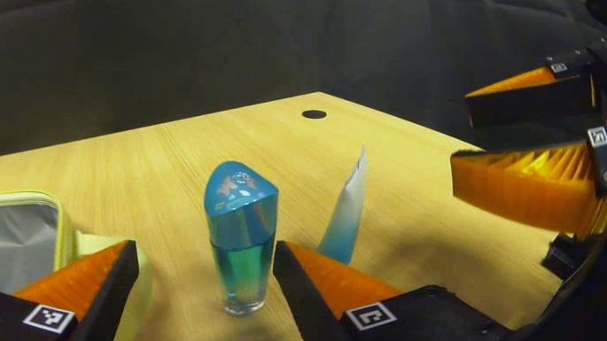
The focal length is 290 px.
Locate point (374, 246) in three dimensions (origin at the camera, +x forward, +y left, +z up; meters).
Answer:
(0.302, -0.084, -0.096)

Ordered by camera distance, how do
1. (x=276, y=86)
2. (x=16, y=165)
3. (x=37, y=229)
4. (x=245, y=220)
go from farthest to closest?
(x=276, y=86) → (x=16, y=165) → (x=37, y=229) → (x=245, y=220)

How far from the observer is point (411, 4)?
0.739 meters

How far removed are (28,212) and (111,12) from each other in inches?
16.79

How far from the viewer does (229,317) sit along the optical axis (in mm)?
209

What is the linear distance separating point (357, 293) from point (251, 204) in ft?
0.208

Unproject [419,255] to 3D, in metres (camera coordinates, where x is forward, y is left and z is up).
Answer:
(0.292, -0.138, -0.110)

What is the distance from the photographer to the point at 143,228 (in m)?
0.287

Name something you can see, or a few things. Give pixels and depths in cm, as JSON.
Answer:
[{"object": "blue bottle", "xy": [240, 239], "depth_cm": 12.5}, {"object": "table", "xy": [168, 157], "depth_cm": 43.9}, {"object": "tube", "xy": [347, 217], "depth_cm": 18.7}]

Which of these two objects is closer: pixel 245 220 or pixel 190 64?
pixel 245 220

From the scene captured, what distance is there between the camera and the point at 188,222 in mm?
309

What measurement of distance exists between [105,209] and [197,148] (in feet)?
0.708

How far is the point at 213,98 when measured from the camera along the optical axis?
60.1 cm

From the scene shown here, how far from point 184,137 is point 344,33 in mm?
540

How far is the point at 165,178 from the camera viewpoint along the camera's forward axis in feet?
1.256

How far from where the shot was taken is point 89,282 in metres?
0.083

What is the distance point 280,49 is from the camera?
0.622 metres

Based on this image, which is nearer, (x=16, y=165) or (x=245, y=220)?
(x=245, y=220)
